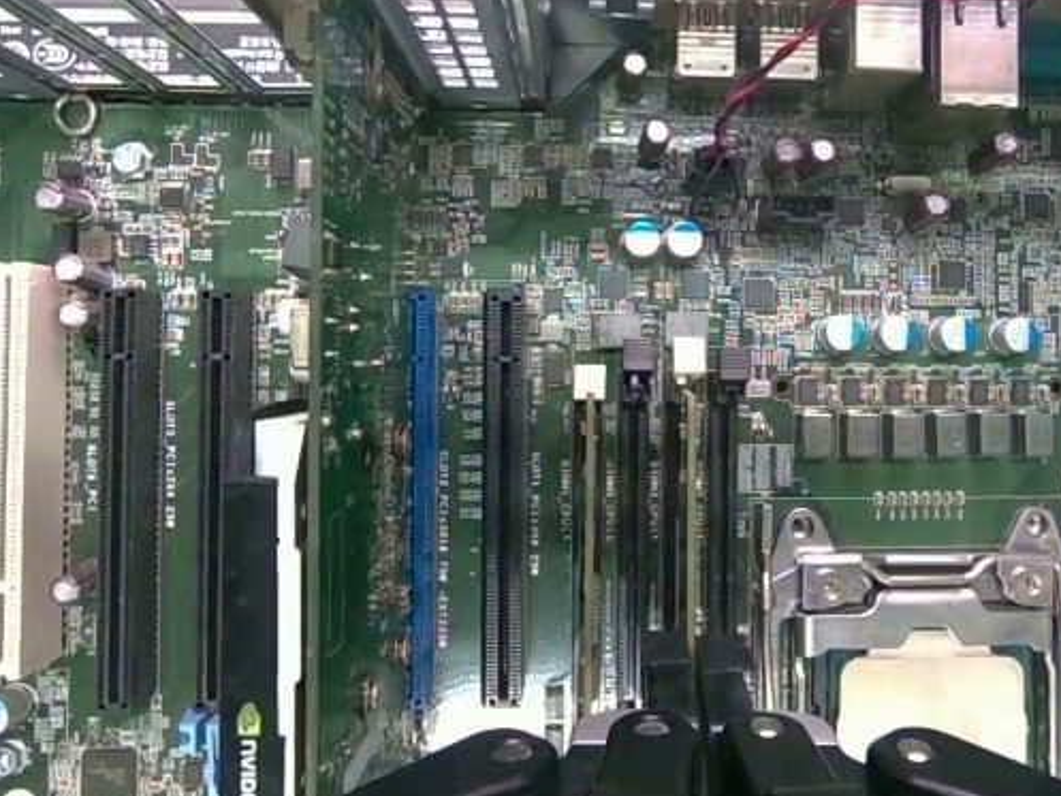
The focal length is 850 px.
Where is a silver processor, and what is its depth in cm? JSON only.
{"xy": [929, 696], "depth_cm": 18.9}
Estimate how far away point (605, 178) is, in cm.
19.5
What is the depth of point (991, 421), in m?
0.191
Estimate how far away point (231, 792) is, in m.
0.120
